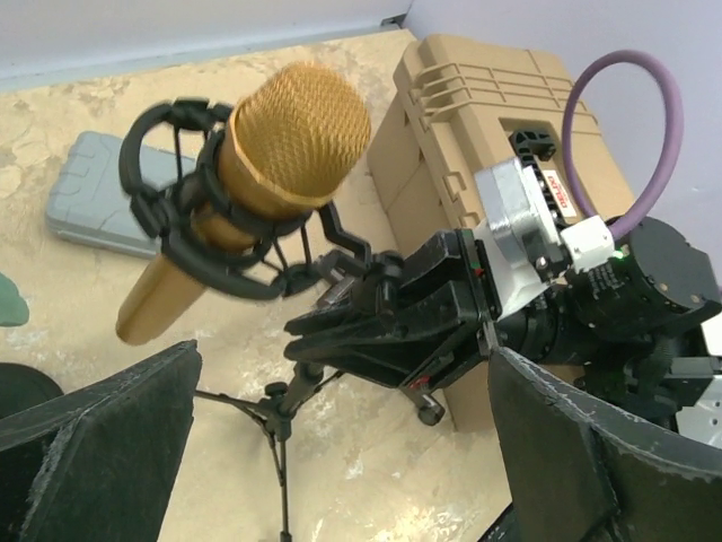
Is the black shock mount at pixel (178, 192) within a radius of 5.4 cm around the gripper fingertips? Answer in JSON.
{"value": false}
Left of the end effector or right of it, where's the flat grey case at pixel (100, 203)? Answer in JSON.
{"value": "left"}
Would the gripper still be short of the flat grey case at pixel (100, 203) after advancing 20 cm in the direction it points? Answer in JSON.
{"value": true}
